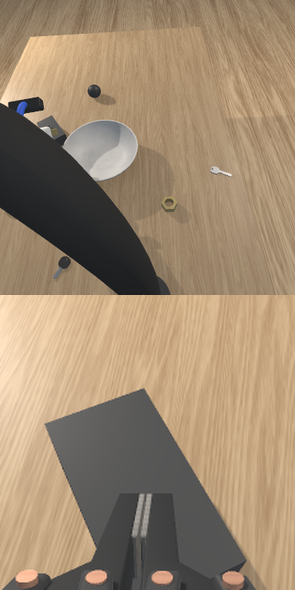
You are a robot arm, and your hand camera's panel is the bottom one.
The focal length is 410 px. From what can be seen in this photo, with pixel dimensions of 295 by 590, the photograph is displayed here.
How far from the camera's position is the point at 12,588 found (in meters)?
0.085

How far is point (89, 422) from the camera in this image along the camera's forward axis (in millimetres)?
183

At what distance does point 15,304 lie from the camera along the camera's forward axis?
0.925 feet

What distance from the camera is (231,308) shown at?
279 millimetres

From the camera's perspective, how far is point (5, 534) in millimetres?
193

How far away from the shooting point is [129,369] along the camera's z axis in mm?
249

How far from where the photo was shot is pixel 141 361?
253mm
